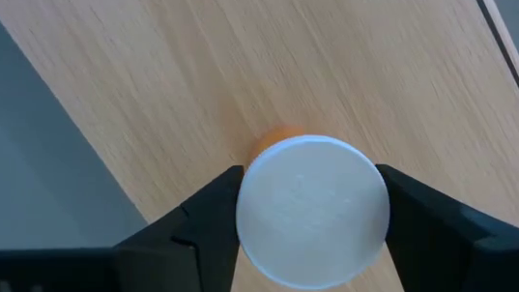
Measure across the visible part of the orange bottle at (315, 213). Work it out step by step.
True size: about 4.3 cm
Endpoints: (238, 196), (387, 229)
Size in pixels = sqrt((387 - 238)^2 + (229 - 196)^2) = 153 px
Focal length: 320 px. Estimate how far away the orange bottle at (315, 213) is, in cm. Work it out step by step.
Depth = focal length * true size / size in pixels = 320 * 4.3 / 153 = 9.0 cm
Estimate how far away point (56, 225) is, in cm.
18.9
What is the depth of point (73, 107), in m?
0.142
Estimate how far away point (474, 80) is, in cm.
15.9
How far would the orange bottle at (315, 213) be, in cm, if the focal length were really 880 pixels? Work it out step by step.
Depth = focal length * true size / size in pixels = 880 * 4.3 / 153 = 24.7 cm
